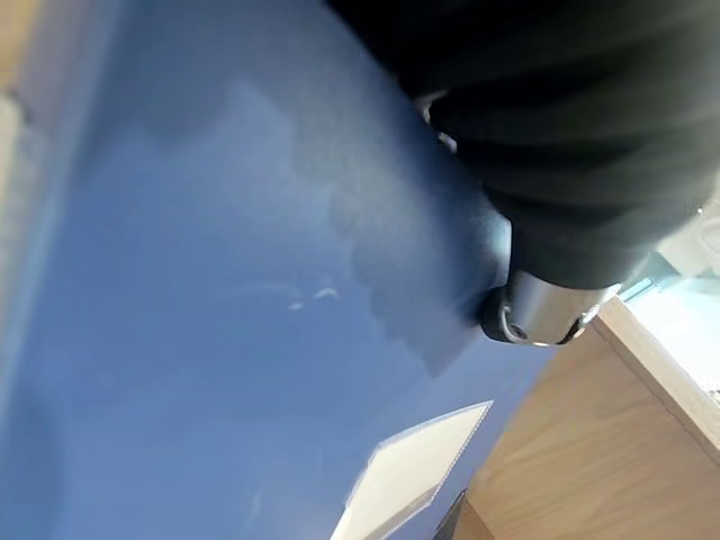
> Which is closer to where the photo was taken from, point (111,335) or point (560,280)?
point (111,335)
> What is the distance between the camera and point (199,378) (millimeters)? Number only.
71
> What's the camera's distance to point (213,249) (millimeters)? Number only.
62
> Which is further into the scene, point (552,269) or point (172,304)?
point (552,269)
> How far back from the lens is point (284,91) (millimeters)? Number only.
56
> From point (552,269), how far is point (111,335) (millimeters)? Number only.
90
